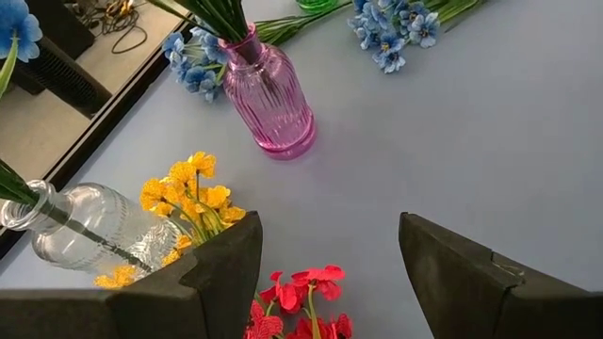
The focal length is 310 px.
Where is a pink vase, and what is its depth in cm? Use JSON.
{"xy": [262, 88], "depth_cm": 23.7}
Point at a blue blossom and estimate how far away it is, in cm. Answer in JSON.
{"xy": [426, 24], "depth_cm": 32.5}
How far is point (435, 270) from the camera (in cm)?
8.2
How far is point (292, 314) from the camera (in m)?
0.232
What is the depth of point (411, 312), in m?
0.221
